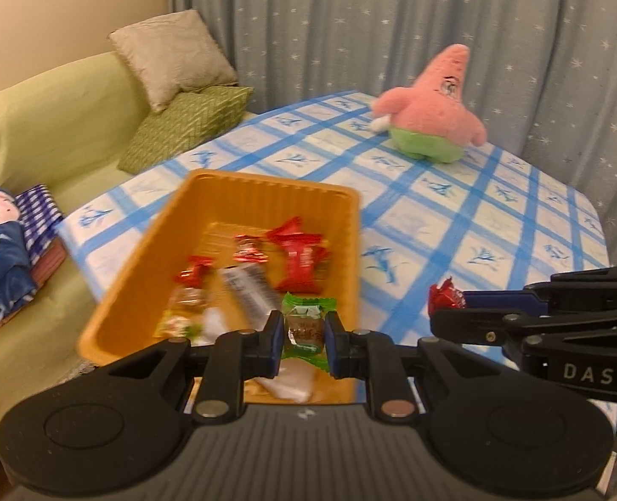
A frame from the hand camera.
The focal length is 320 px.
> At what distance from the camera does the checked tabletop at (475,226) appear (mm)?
447 millimetres
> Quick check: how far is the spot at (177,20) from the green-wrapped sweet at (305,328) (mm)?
1405 millimetres
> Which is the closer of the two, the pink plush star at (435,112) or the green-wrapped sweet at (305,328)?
the green-wrapped sweet
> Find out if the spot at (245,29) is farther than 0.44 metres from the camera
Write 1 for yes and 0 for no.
1
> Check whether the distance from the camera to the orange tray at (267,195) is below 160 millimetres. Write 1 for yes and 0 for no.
0
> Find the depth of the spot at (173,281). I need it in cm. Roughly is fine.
32 centimetres
